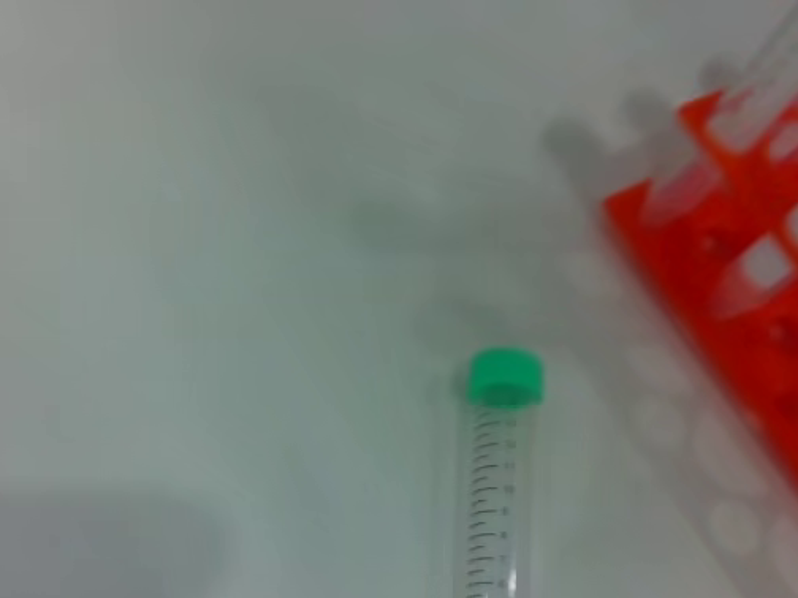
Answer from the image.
Operator: Does the green cap at [507, 375] stretch wider than 50 mm? Answer yes or no.
Robot: No
